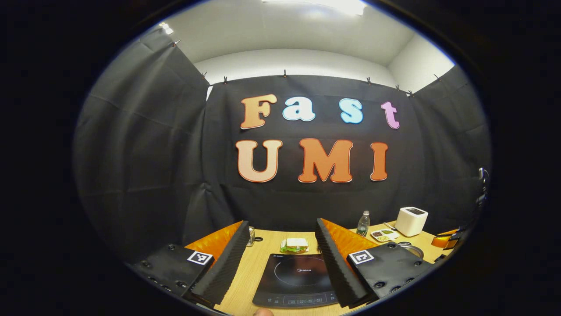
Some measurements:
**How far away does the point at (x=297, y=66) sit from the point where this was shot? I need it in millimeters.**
~1024 mm

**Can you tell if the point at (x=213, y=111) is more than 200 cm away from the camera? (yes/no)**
No

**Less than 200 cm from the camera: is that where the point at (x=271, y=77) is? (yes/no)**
Yes

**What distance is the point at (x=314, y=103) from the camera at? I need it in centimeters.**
~91.8 cm

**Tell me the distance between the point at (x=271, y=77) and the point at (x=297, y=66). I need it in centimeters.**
~30.6 cm

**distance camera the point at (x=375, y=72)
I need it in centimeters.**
~97.3 cm

